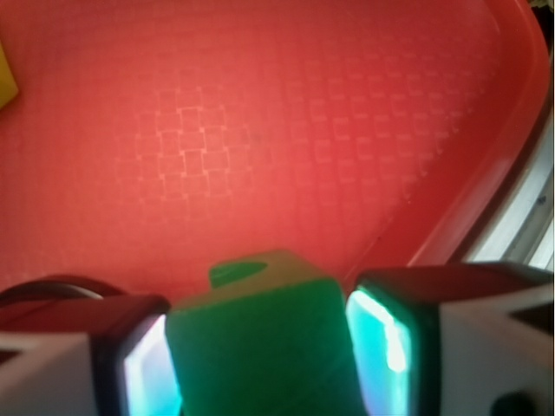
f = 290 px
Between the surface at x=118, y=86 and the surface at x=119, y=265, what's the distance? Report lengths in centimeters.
7.1 cm
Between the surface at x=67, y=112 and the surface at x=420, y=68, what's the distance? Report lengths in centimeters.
14.7 cm
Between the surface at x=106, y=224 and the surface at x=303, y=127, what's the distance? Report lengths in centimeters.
8.5 cm
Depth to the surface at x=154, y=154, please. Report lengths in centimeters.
11.0 cm
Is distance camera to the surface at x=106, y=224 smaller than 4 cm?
no
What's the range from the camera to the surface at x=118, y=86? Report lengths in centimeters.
11.2 cm
